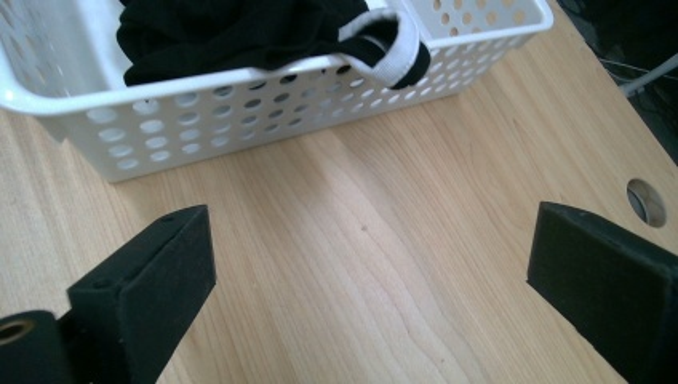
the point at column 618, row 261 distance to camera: 6.5 centimeters
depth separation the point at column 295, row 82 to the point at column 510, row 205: 11.3 centimeters
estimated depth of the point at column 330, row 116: 21.6 centimeters
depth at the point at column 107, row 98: 11.7 centimeters
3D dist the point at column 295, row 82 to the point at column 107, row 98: 7.4 centimeters
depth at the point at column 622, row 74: 166.1 centimeters
